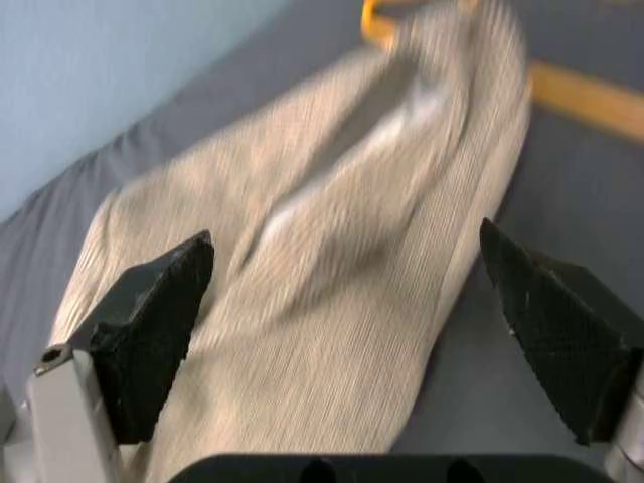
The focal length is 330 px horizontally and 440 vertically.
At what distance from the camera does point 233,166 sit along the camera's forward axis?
0.29 m

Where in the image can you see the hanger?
(585,96)

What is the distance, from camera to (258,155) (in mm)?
283

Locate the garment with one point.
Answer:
(333,301)

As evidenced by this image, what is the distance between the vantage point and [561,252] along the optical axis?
0.20m
